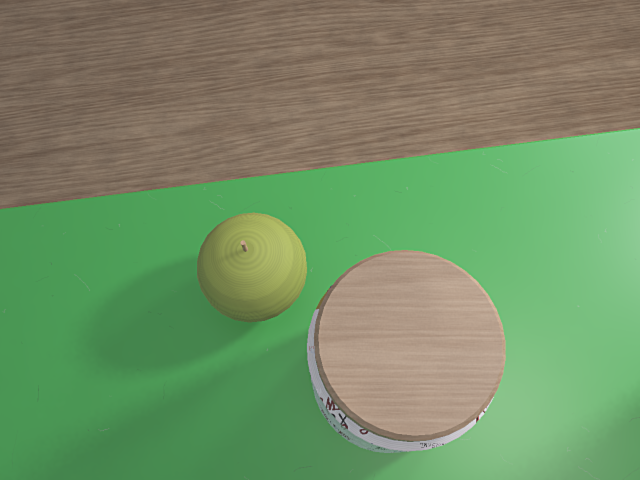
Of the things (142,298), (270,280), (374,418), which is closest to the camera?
(374,418)

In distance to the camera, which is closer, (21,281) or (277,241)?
(277,241)

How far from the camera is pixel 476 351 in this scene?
0.23 metres

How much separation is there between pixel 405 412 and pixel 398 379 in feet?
0.04

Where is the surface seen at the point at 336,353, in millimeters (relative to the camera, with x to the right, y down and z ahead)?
(7, 47, 225)

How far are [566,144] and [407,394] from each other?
0.818ft

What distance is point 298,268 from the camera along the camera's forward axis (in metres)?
0.30

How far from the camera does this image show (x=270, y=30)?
1578 mm

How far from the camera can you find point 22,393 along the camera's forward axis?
0.32 meters

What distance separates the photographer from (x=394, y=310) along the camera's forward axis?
0.23 metres

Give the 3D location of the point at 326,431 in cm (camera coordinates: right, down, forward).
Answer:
(0.4, 11.0, 31.4)

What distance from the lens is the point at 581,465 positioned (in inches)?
12.06

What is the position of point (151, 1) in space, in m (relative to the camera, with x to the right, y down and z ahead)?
(-0.499, -0.706, 1.624)

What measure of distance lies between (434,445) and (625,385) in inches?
6.33

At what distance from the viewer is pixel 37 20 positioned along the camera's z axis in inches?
63.07

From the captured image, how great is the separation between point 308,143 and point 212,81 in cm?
33.3

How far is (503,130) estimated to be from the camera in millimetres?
1445

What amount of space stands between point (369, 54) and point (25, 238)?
1333 mm

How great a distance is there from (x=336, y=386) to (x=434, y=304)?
0.176 ft

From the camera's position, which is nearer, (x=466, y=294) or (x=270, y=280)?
(x=466, y=294)

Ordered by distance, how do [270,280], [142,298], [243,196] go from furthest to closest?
1. [243,196]
2. [142,298]
3. [270,280]

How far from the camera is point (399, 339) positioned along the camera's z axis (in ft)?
0.74
